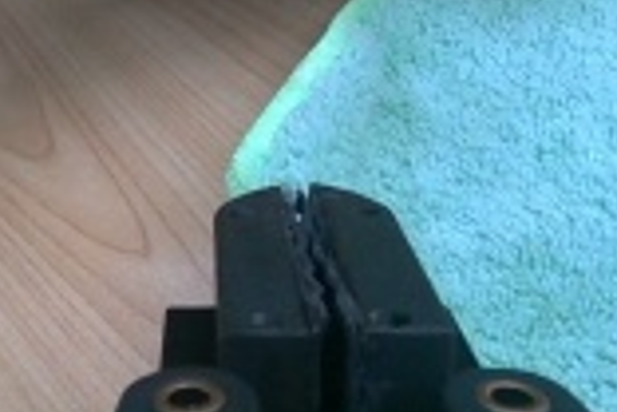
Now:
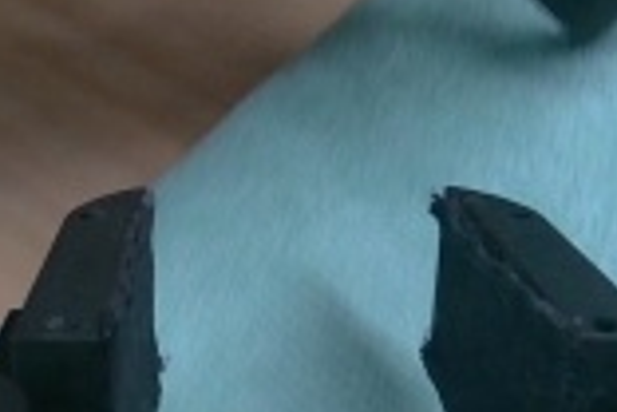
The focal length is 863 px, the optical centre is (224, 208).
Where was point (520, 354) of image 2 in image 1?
on the gripper
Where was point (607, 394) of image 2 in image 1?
on the gripper
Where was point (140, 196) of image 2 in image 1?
on the gripper
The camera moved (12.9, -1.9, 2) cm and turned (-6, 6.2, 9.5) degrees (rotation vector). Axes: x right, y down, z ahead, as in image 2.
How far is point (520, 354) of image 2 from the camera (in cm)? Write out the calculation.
Same point in image 1: it moves with the camera, so can't triangulate
Estimated depth ≈ 7.8 cm
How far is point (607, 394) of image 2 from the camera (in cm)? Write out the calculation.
Same point in image 1: it moves with the camera, so can't triangulate
Estimated depth ≈ 7.0 cm
